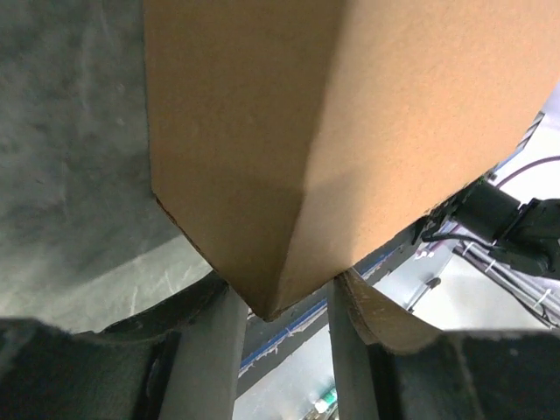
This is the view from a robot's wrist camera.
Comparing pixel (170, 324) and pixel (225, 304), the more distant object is pixel (225, 304).
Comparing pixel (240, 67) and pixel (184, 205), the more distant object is pixel (184, 205).
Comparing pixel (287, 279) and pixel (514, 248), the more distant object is pixel (514, 248).
